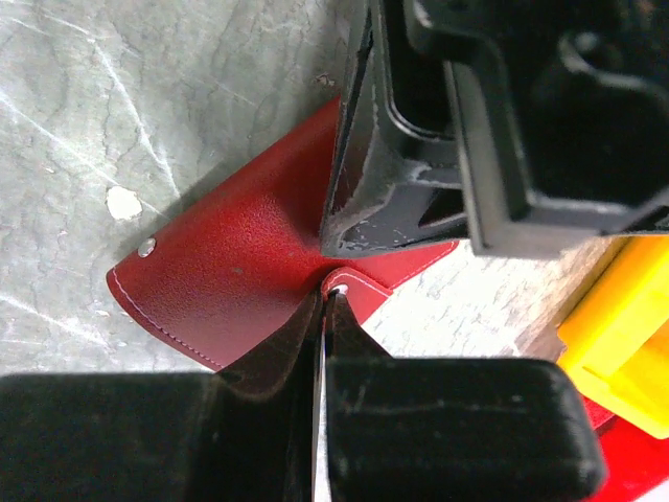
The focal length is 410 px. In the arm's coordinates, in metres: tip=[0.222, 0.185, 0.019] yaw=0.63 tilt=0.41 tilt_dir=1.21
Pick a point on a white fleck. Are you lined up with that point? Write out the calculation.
White fleck: pixel (123, 204)
Spot straight below the gripper: (318, 263)
Error right in the image ≈ -0.060 m
Error up in the image ≈ 0.042 m
Image right, in the arm's axes = (cos(yaw), sin(yaw)) = (cos(0.63), sin(0.63)) = (0.808, 0.589)
Image up, in the arm's axes = (-sin(yaw), cos(yaw)) = (-0.589, 0.808)
Move = error right × image right + error up × image up = -0.060 × (0.808, 0.589) + 0.042 × (-0.589, 0.808) = (-0.073, -0.001) m
Goal = tip + move = (0.222, 0.185) + (-0.073, -0.001) = (0.149, 0.184) m
Length of the move = √((-0.073)² + (-0.001)²) = 0.073 m
Lined up (within 0.02 m)? 0.073 ≥ 0.02, so no
